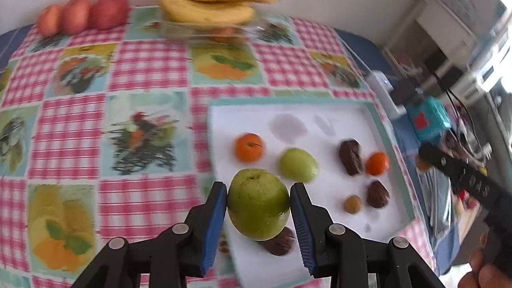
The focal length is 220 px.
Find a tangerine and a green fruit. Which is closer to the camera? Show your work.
Tangerine: pixel (249, 145), depth ≈ 24.9 cm
Green fruit: pixel (256, 198), depth ≈ 10.7 cm
Depths: 10.7 < 24.9
Closer: green fruit
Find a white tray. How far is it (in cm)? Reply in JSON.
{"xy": [331, 121], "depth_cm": 34.5}
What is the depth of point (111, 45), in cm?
29.9
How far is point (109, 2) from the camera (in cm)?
27.9
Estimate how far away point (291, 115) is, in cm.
32.6
